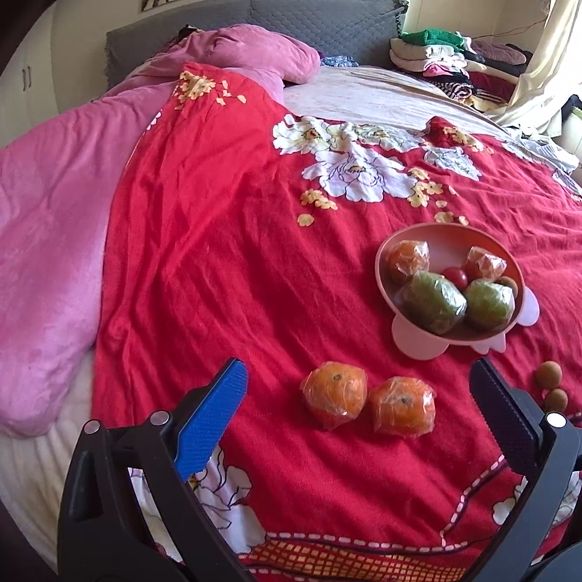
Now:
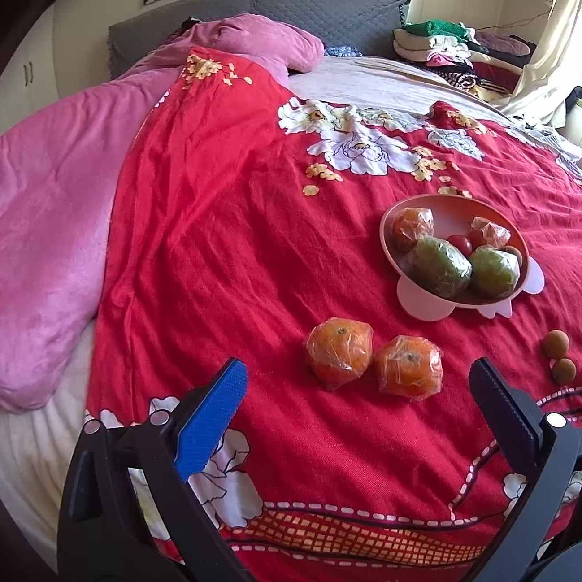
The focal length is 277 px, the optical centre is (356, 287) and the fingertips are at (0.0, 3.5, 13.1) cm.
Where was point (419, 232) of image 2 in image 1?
[414, 266]
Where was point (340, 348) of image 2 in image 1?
[335, 394]
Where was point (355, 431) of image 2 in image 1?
[351, 469]
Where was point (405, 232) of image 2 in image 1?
[400, 268]
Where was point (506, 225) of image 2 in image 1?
[503, 254]
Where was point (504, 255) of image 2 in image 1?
[500, 289]
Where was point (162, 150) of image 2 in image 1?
[154, 178]
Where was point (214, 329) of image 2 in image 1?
[212, 369]
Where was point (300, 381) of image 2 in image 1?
[298, 422]
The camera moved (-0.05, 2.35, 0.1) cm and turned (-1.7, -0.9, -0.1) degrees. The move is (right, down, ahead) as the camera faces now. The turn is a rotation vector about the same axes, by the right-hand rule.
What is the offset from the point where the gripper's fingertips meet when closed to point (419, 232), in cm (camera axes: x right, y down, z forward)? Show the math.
Match in image 1: (414, 266)
Lens distortion: too large to triangulate
Depth ≈ 23.2 cm
Right of the camera ≈ 5.5 cm
Down from the camera ≈ -4.8 cm
From the fingertips = (right, down, depth) − fingertips = (5.5, -4.8, 23.2) − (0.0, 3.5, 13.1) = (5.5, -8.3, 10.1) cm
If I closed now, would that point be between the fingertips? no
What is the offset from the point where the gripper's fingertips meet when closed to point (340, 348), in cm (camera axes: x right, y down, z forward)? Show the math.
Match in image 1: (335, 394)
Lens distortion: too large to triangulate
Depth ≈ 15.4 cm
Right of the camera = (x − centre x) × depth ÷ focal length = (340 − 356) × 15.4 ÷ 277 = -0.9 cm
Down from the camera = (y − centre y) × depth ÷ focal length = (348 − 287) × 15.4 ÷ 277 = 3.4 cm
From the fingertips = (right, down, depth) − fingertips = (-0.9, 3.4, 15.4) − (0.0, 3.5, 13.1) = (-0.9, -0.1, 2.3) cm
If I closed now, would that point be between the fingertips? no
